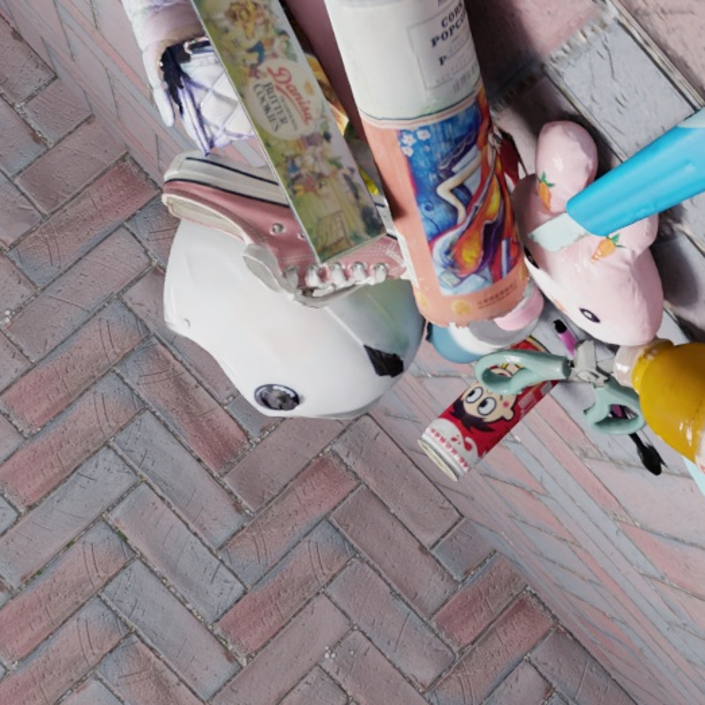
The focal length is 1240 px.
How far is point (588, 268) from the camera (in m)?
0.680
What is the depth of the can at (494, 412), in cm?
108.4
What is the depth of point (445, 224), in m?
0.822
